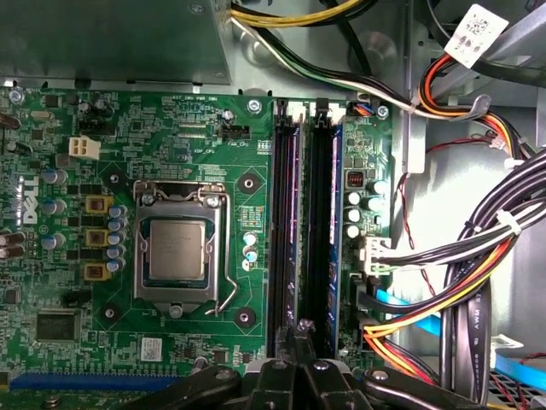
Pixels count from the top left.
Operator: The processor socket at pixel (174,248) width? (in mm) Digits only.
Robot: 30
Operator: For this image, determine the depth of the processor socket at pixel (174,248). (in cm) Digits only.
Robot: 18.3
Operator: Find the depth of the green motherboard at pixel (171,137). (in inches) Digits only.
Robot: 7.5
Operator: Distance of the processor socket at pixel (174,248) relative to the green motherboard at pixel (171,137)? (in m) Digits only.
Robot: 0.062
